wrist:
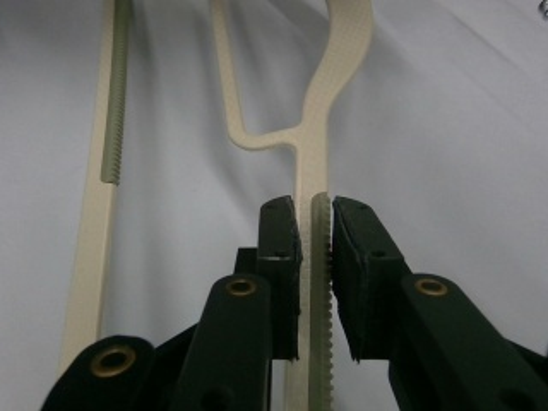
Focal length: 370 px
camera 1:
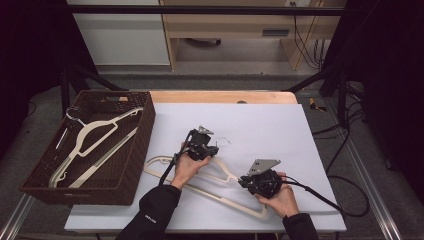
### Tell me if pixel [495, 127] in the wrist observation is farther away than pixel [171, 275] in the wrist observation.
Yep

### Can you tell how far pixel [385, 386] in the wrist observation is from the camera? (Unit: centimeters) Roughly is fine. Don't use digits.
Twelve centimetres

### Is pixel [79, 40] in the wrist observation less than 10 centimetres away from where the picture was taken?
Nope

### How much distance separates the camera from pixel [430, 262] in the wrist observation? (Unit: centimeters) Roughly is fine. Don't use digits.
Fifteen centimetres

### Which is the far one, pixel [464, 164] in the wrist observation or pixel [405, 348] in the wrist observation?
Pixel [464, 164] in the wrist observation

